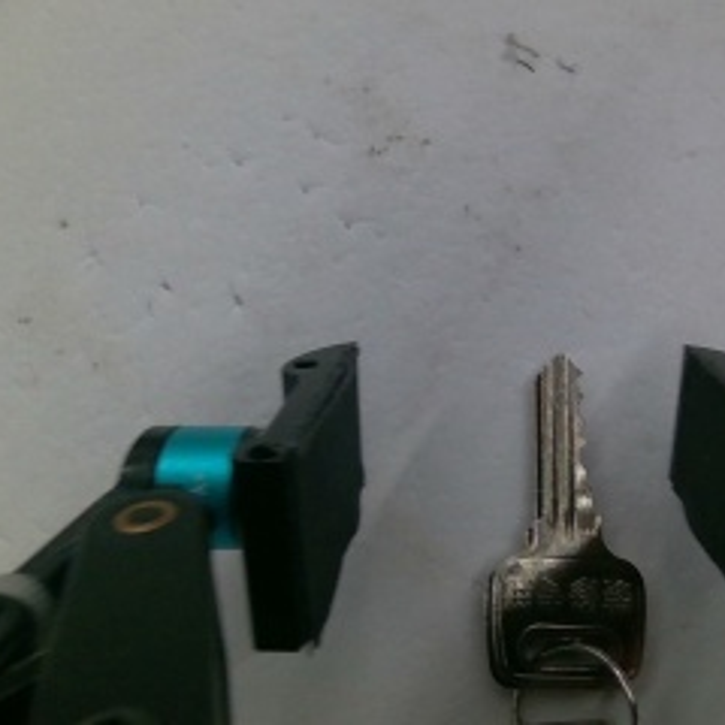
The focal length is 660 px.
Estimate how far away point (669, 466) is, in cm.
11.4
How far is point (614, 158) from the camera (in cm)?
12.7
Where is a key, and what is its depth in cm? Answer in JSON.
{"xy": [566, 590], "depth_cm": 10.6}
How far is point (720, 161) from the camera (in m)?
0.125
